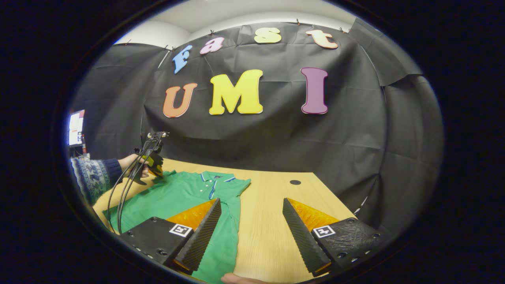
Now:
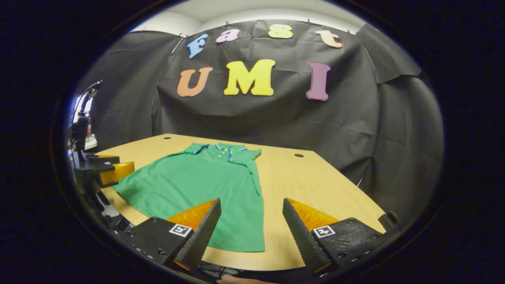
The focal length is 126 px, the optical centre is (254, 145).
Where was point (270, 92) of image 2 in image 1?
[259, 109]
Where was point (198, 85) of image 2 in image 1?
[183, 104]
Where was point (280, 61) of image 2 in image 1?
[269, 71]
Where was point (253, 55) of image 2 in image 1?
[238, 66]
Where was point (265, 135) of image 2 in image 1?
[257, 159]
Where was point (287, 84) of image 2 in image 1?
[278, 98]
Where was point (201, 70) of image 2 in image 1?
[185, 87]
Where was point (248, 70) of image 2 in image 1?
[233, 84]
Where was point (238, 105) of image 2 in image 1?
[225, 126]
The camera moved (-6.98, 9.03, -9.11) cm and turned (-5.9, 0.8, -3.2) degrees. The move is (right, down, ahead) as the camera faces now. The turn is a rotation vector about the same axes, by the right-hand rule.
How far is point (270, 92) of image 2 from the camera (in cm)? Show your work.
Same point in image 1: (259, 109)
Lens distortion: too large to triangulate
Depth by eye ≈ 72.5 cm
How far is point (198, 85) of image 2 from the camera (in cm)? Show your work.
Same point in image 1: (183, 104)
Lens distortion: too large to triangulate
Depth by eye ≈ 81.1 cm
